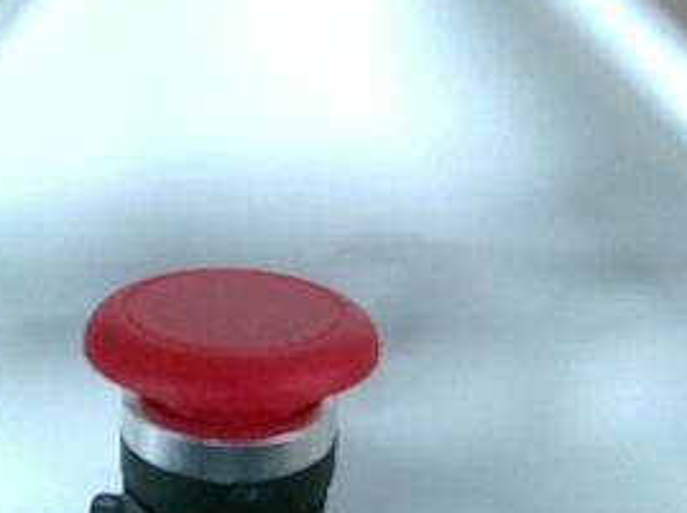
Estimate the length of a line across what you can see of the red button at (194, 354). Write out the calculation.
Actual size ≈ 4.1 cm
Endpoints: (88, 354), (376, 354)
Size in pixels = 376 − 88 = 288 px
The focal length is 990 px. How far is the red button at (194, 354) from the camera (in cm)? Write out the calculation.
Depth = focal length × actual size / size in pixels = 990 × 4.1 / 288 = 14.1 cm
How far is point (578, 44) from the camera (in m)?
0.27
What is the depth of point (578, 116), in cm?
25.6
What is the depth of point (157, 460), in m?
0.13
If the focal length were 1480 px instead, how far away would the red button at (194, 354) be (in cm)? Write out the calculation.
Depth = focal length × actual size / size in pixels = 1480 × 4.1 / 288 = 21.1 cm
